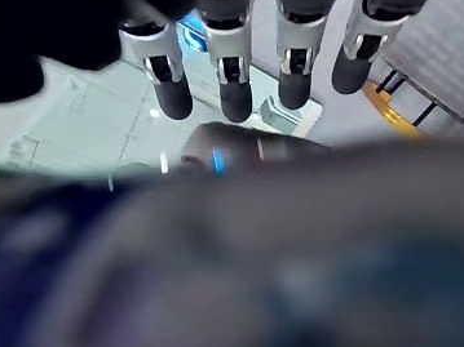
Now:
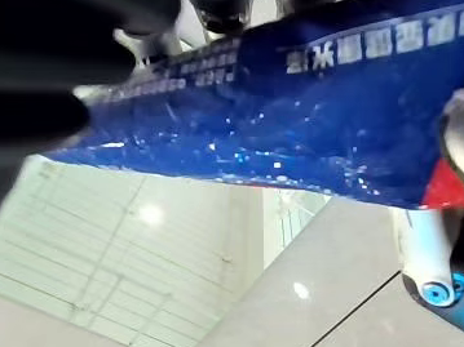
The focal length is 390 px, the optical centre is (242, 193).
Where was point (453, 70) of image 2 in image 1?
moved
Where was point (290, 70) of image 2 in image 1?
moved
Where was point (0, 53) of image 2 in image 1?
on the gripper
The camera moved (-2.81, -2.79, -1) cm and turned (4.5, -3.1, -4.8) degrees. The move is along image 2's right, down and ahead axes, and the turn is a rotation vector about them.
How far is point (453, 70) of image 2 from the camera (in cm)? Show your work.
In image 1: it moved, so can't triangulate
Depth ~ 6.5 cm
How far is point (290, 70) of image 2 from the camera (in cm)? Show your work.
In image 1: it moved, so can't triangulate
Depth ~ 8.3 cm
